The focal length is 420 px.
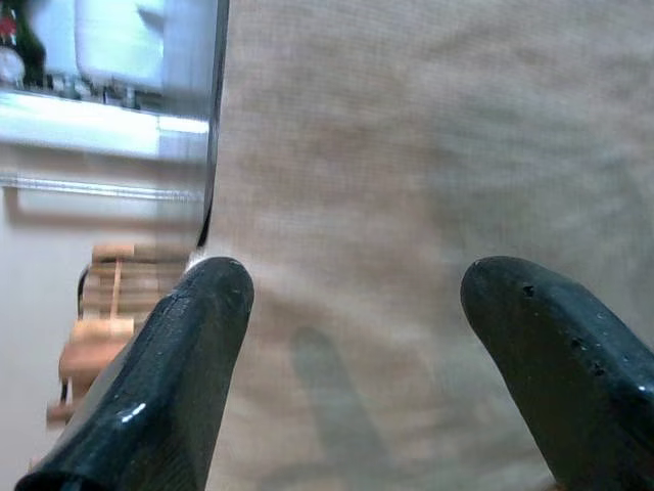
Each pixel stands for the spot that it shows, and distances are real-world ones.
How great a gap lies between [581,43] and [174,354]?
173mm

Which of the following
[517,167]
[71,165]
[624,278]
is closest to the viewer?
[517,167]

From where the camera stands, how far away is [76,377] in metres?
0.318

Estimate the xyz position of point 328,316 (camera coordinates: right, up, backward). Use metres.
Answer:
(0.001, -0.027, -0.149)

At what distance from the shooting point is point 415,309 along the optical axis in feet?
0.528

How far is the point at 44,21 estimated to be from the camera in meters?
0.791

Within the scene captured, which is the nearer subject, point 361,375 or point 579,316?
point 579,316

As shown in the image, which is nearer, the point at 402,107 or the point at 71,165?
the point at 402,107

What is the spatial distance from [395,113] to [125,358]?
0.353 ft

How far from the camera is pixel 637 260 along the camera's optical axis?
0.211 meters

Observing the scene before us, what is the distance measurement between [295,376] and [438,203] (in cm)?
8.3

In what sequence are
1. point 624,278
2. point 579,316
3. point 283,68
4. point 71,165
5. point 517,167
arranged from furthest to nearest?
1. point 71,165
2. point 624,278
3. point 517,167
4. point 283,68
5. point 579,316

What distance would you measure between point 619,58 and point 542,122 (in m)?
0.043

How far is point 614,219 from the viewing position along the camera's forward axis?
19.1 cm

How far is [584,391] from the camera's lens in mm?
63

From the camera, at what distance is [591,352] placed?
0.061 meters

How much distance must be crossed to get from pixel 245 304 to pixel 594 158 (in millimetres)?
159

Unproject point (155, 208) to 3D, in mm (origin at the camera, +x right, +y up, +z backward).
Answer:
(-231, 46, -555)

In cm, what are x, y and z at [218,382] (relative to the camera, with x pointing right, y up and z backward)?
(-2.1, -2.7, -7.8)

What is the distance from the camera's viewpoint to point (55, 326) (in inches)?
22.05

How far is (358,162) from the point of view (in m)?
0.135

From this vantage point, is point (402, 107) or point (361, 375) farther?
point (361, 375)

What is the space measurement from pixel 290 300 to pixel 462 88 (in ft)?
0.306
